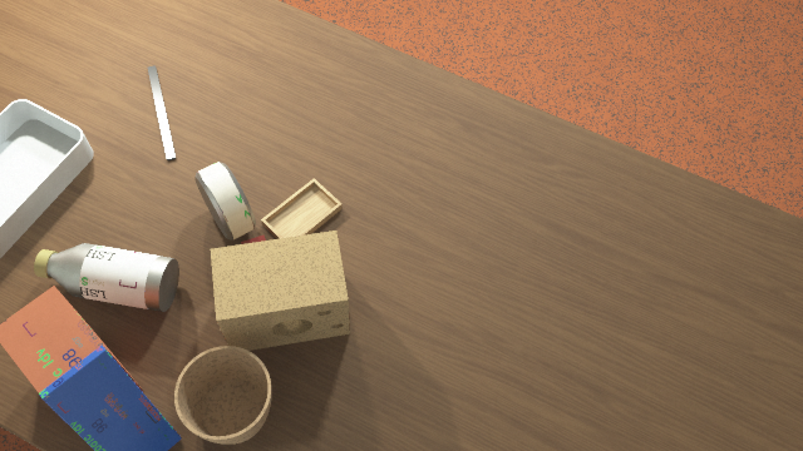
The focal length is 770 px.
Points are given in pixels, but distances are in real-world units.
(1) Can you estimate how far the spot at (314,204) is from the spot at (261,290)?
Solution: 7 inches
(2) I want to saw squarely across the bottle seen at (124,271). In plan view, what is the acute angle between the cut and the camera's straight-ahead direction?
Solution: 10°
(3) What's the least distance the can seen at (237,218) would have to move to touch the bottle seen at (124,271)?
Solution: 2 inches
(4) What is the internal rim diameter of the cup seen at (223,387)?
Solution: 3 inches
